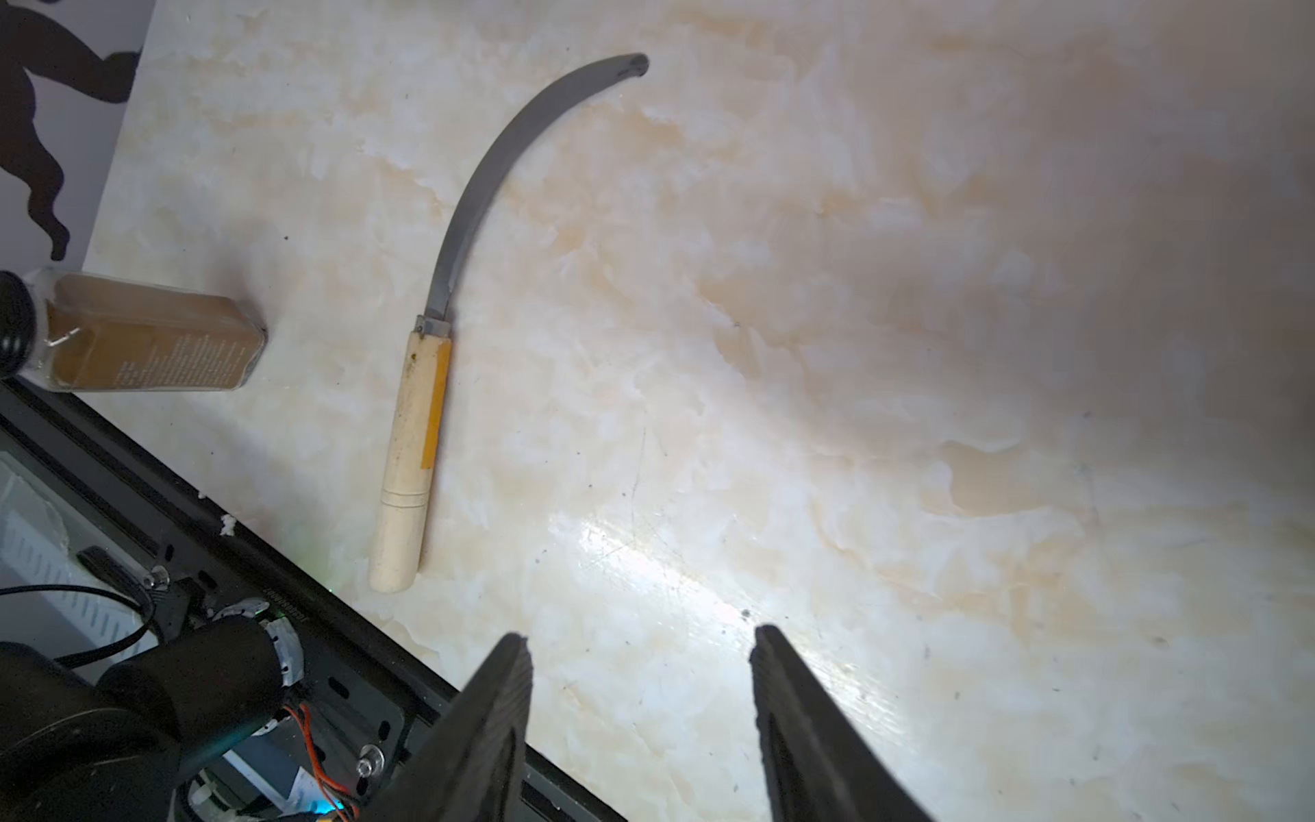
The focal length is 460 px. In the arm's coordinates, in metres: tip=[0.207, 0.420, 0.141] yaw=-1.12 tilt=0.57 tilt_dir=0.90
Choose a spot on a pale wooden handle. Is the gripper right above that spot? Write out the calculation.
Pale wooden handle: at (413, 443)
Where the gripper would land: (718, 526)
Offset right in the image: about -0.151 m
Offset up in the image: about 0.034 m
Image right, in the arm's axes = (cos(yaw), sin(yaw)) = (cos(-1.12), sin(-1.12)) = (0.436, -0.900)
Image up, in the arm's axes = (-sin(yaw), cos(yaw)) = (0.900, 0.436)
Move = offset right * image right + offset up * image up = -0.151 * (0.436, -0.900) + 0.034 * (0.900, 0.436) = (-0.035, 0.151) m
Goal = tip + move = (0.207, 0.420) + (-0.035, 0.151) = (0.172, 0.571) m
Distance to move = sqrt((-0.035)^2 + 0.151^2) = 0.155 m
Lined up (within 0.02 m)? 0.155 >= 0.02, so no
